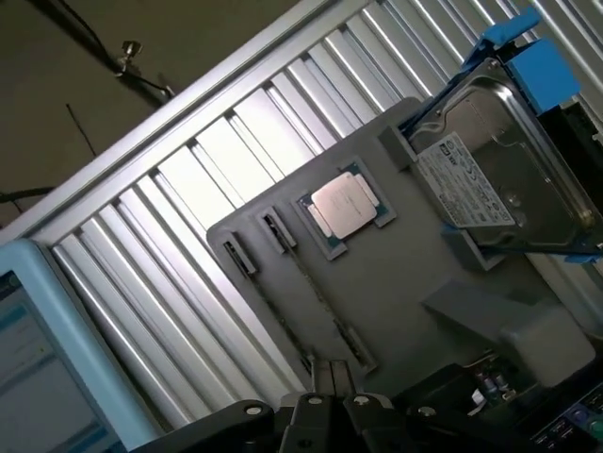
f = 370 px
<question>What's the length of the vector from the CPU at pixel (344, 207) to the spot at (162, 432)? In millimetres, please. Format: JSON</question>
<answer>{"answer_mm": 223}</answer>
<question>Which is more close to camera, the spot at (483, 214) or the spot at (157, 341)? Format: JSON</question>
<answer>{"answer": "spot at (483, 214)"}</answer>
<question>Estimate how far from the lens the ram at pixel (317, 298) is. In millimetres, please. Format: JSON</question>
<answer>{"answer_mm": 298}</answer>
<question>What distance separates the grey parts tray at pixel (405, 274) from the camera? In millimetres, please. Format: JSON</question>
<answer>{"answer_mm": 299}</answer>
